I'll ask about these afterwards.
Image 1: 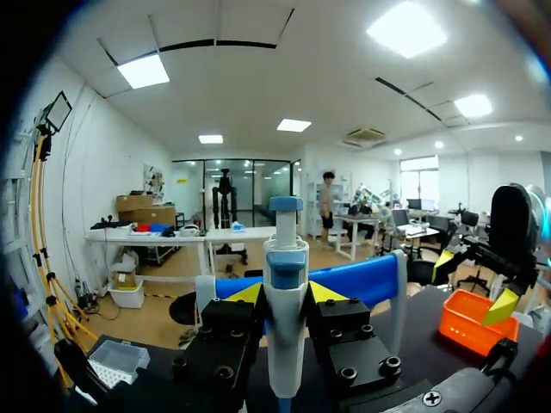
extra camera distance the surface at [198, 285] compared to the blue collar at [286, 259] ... 0.06 m.
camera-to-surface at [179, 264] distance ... 2.61 m.
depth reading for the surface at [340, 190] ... 4.89 m.
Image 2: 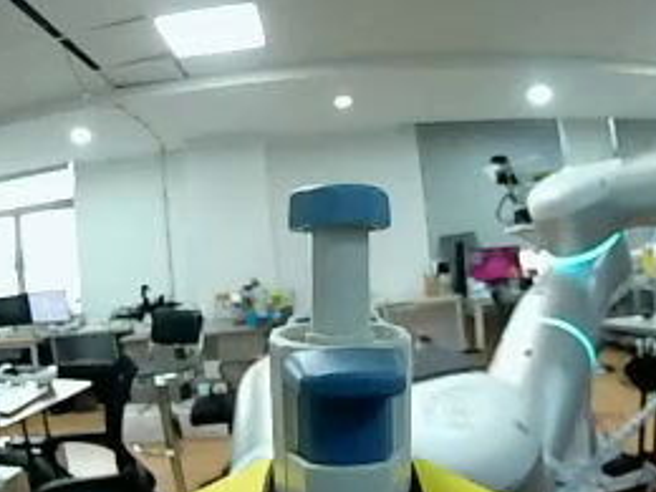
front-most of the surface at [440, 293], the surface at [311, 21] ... The surface at [311, 21].
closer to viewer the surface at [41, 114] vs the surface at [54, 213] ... The surface at [41, 114].
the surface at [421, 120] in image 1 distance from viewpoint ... 2.33 m.
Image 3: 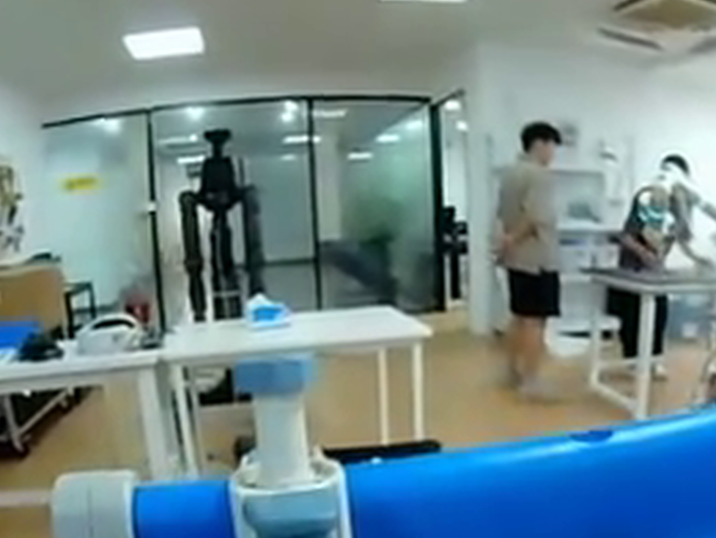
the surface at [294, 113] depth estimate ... 5.77 m.
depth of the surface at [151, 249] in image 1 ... 2.38 m.
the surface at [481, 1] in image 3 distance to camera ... 3.79 m.
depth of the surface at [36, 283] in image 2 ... 5.08 m.
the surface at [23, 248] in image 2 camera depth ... 5.09 m.
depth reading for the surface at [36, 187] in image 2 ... 5.14 m.
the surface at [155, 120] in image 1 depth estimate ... 2.53 m.
